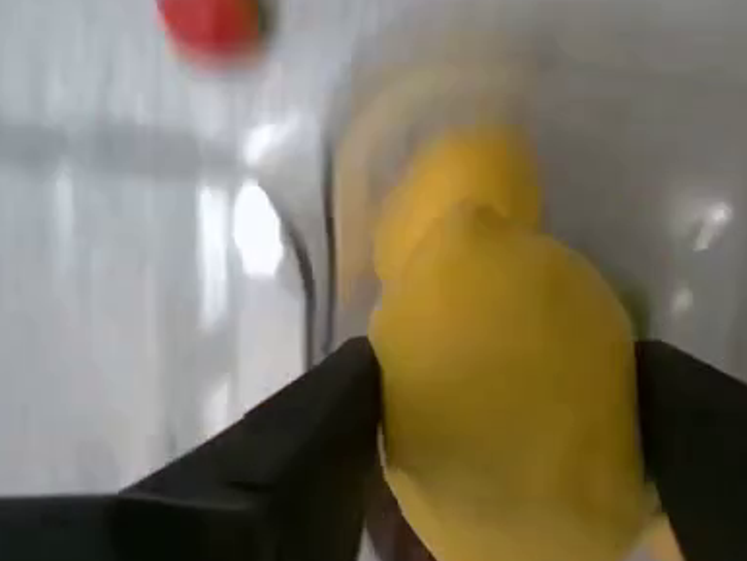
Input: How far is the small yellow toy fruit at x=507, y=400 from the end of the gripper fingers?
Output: 2 cm
